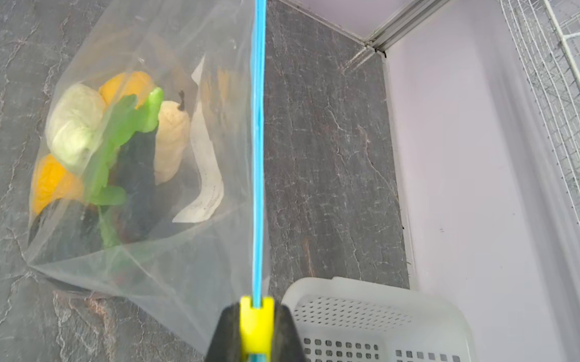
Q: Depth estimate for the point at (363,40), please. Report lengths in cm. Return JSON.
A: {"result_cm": 78.5}
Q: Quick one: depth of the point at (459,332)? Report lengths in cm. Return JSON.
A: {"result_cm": 45.1}
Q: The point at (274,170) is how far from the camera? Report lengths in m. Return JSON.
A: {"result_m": 0.491}
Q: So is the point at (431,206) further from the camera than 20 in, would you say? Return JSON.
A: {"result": true}
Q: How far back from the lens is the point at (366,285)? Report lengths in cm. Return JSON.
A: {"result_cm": 38.6}
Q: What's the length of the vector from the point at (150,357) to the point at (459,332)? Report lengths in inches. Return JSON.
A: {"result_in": 13.6}
